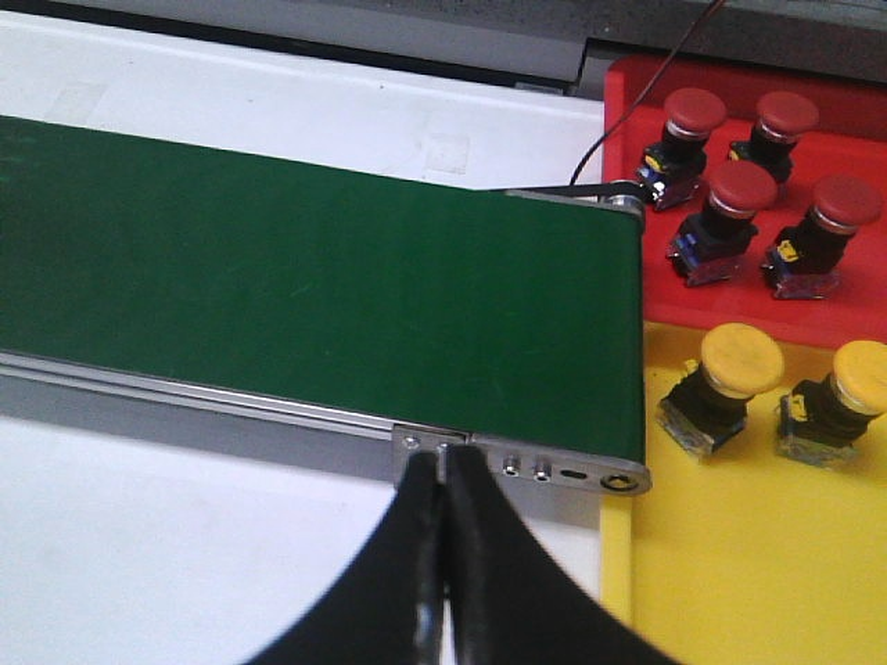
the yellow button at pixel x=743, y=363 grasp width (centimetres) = 3.6
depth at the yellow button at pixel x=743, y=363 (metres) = 0.313
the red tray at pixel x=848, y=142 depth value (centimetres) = 52.5
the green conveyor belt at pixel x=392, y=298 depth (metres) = 0.336
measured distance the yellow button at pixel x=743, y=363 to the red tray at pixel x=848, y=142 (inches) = 12.4
